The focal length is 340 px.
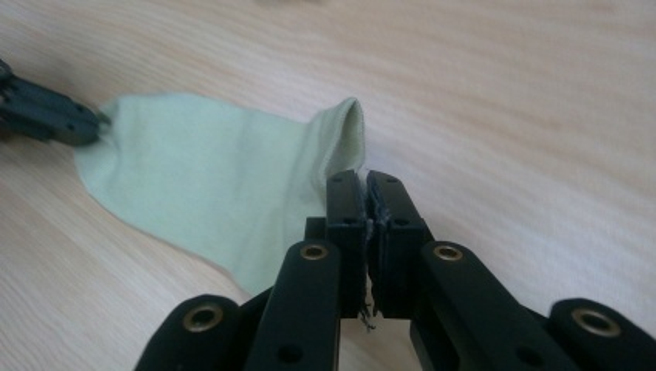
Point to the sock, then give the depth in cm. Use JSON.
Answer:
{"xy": [209, 178], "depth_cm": 17.6}

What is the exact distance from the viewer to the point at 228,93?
20.3 cm

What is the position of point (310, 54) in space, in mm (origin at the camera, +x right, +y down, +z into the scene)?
(-10, -82, 208)

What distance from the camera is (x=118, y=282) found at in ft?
0.53

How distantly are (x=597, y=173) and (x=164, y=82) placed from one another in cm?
24.5

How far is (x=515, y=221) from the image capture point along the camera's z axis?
152mm

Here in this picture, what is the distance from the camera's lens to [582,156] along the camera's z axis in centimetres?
16.1

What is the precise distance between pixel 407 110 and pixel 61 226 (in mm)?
196

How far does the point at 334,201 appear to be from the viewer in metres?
0.09

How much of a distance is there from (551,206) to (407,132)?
75 millimetres

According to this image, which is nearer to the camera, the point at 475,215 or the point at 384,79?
the point at 475,215

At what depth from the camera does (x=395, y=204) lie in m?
0.09

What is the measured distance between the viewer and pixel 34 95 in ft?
0.54

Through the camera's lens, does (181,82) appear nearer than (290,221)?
No

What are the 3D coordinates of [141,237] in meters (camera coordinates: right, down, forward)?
(-0.094, 0.026, 0.169)

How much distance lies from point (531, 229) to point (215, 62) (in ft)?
0.66

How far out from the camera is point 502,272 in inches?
5.68

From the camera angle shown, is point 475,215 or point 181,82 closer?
point 475,215
